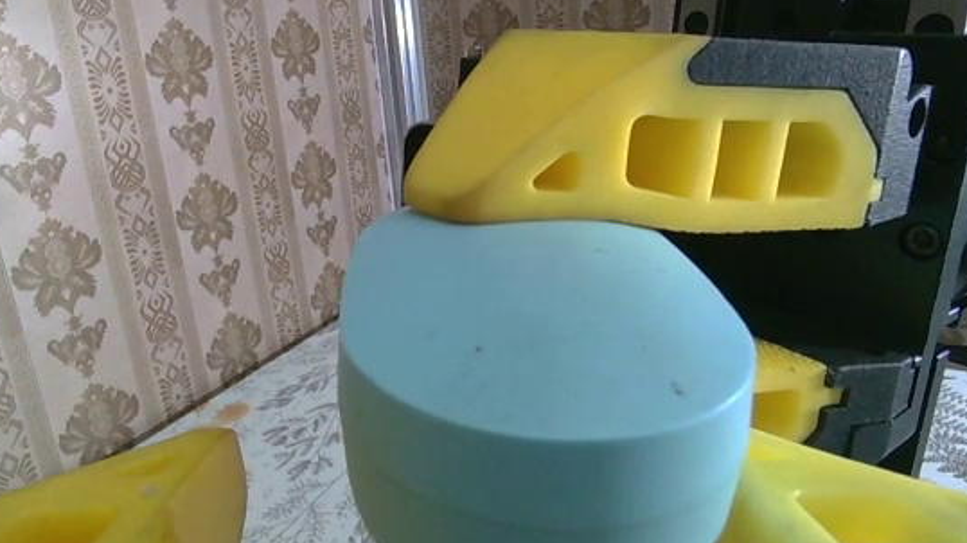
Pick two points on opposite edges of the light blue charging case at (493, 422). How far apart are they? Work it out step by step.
True size: about 3.6 cm
Edges: (342, 414), (746, 438)
Size in pixels = sqrt((746 - 342)^2 + (438 - 414)^2) = 405 px
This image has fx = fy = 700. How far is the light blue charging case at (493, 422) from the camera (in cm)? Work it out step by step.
Distance = focal length * true size / size in pixels = 700 * 3.6 / 405 = 6.2 cm
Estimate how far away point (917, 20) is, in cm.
11.8
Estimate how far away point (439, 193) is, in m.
0.09
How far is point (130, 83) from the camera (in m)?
0.56
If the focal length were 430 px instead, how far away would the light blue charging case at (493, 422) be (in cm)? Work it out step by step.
Distance = focal length * true size / size in pixels = 430 * 3.6 / 405 = 3.8 cm
